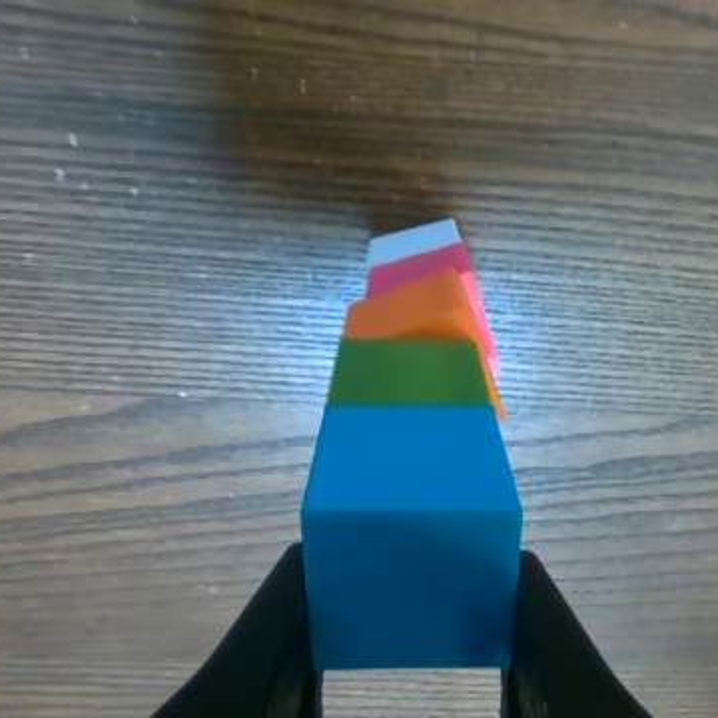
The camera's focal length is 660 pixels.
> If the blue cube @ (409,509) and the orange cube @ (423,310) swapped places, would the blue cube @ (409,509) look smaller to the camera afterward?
Yes.
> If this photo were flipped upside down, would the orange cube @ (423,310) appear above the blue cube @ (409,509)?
No.
